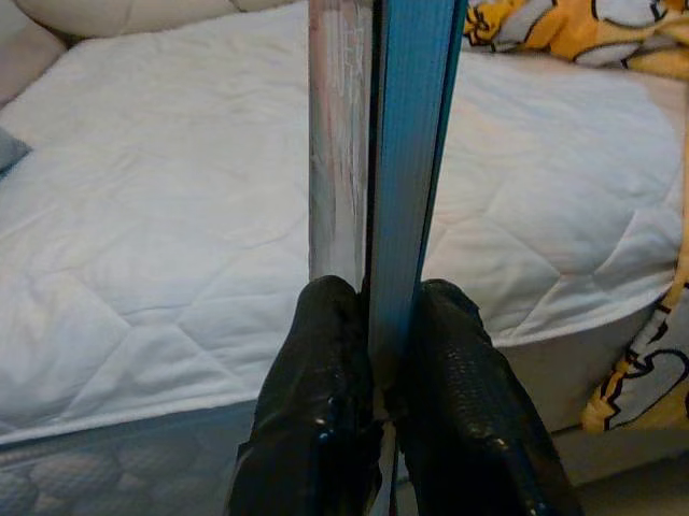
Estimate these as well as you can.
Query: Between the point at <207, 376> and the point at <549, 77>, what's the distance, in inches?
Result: roughly 23.4 in
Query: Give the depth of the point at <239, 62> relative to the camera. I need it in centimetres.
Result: roughly 84.3 cm
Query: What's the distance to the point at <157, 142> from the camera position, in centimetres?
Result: roughly 59.7 cm
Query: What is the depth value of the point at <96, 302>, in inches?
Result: roughly 15.0 in
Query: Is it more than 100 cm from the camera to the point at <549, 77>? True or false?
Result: false
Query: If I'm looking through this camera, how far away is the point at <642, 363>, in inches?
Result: roughly 18.2 in
